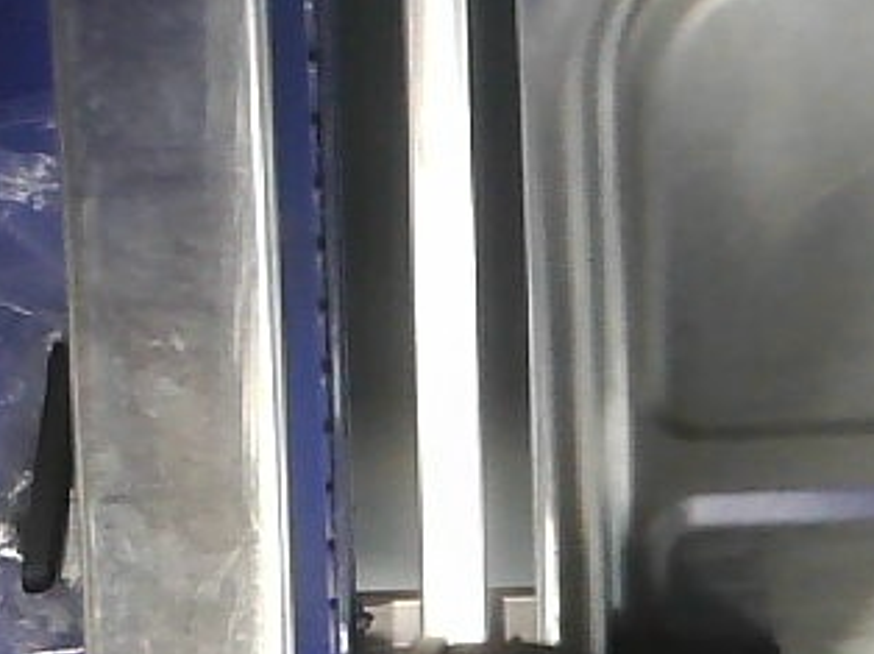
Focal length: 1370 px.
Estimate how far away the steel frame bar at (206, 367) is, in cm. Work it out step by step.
Actual size ≈ 3.6 cm
Endpoints: (74, 375), (282, 364)
Size in pixels = √((282 − 74)² + (375 − 364)²) = 208 px
Distance from the camera = focal length × actual size / size in pixels = 1370 × 3.6 / 208 = 23.7 cm
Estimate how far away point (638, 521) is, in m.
0.12
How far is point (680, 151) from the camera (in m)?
0.12
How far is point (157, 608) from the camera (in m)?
0.25
